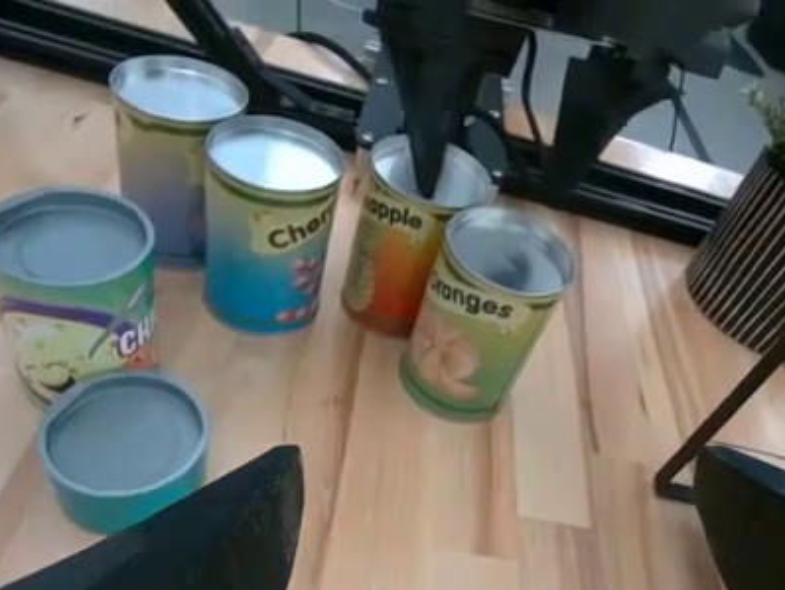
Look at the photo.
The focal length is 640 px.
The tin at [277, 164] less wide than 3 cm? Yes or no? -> no
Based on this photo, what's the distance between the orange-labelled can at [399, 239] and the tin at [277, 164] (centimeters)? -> 7.2
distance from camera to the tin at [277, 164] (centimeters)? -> 31.6
